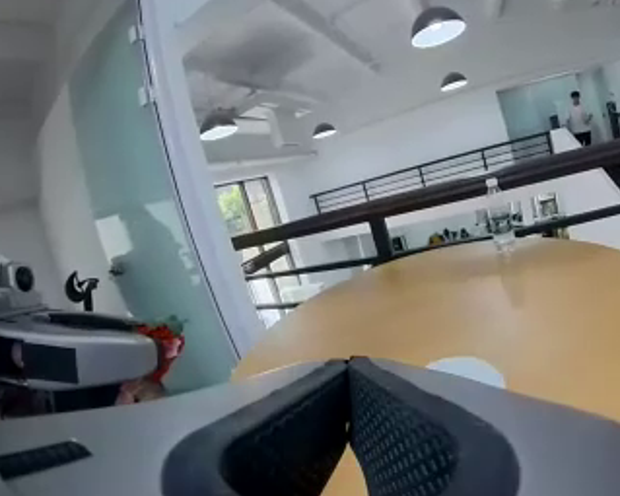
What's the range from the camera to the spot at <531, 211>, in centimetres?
From where the picture was taken, the spot at <531, 211> is about 479.3cm away.
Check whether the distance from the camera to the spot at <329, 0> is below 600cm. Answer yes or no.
yes
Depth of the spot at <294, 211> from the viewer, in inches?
From the viewpoint of this photo, the spot at <294, 211> is 277.5in away.
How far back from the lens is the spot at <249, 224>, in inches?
The spot at <249, 224> lies at roughly 253.9in from the camera.
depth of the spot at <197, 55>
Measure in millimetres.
The estimated depth of the spot at <197, 55> from the camera is 3684mm.
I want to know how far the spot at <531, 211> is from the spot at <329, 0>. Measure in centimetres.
Between the spot at <531, 211> and the spot at <329, 0>, the distance is 526.6cm.
